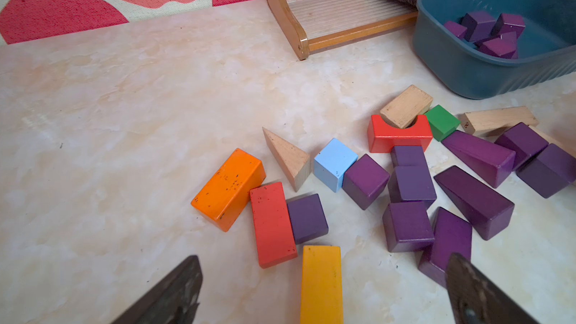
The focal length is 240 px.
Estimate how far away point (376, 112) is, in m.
0.291
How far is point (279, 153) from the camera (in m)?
0.223
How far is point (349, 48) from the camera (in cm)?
36.7
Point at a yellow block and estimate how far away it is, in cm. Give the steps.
Pixel: (321, 309)
Endpoints: (301, 297), (342, 297)
Span in the image = 342 - 301 = 41 px
Physical span ≈ 2.9 cm
Depth = focal length · physical span / span in the image = 240 · 2.9 / 41 = 17.0 cm
